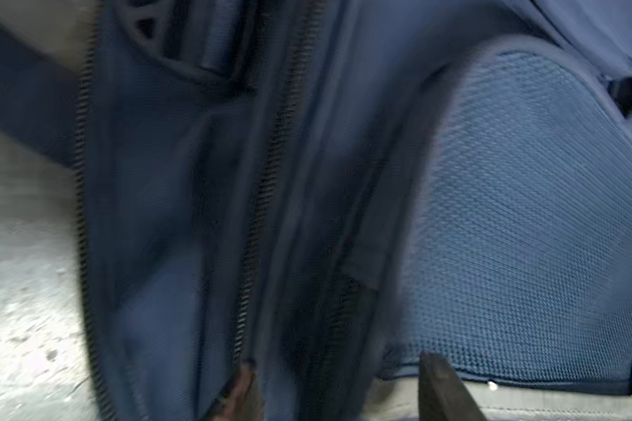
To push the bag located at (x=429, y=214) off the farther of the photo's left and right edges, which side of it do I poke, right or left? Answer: right
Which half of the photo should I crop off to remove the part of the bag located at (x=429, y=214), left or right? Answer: right
